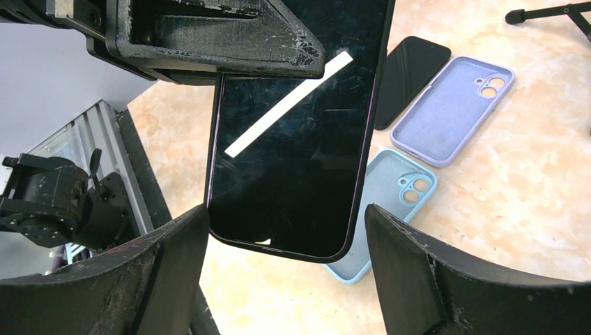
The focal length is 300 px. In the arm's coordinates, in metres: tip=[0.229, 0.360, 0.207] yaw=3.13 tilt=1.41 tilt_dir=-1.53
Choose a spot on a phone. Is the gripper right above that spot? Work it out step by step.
Phone: at (300, 140)
Going straight down, the gripper lands at: (287, 211)
Gap right in the image ≈ 0.014 m
Gap up in the image ≈ 0.022 m
Image right, in the arm's axes = (cos(yaw), sin(yaw)) = (cos(3.13), sin(3.13)) = (-1.000, 0.012)
Image up, in the arm's axes = (-sin(yaw), cos(yaw)) = (-0.012, -1.000)
Move = gap right × image right + gap up × image up = 0.014 × (-1.000, 0.012) + 0.022 × (-0.012, -1.000) = (-0.014, -0.022) m
New position = tip + move = (0.229, 0.360) + (-0.014, -0.022) = (0.215, 0.338) m
Length of the move = √((-0.014)² + (-0.022)²) = 0.026 m
Lined up (within 0.02 m)? 0.026 ≥ 0.02, so no
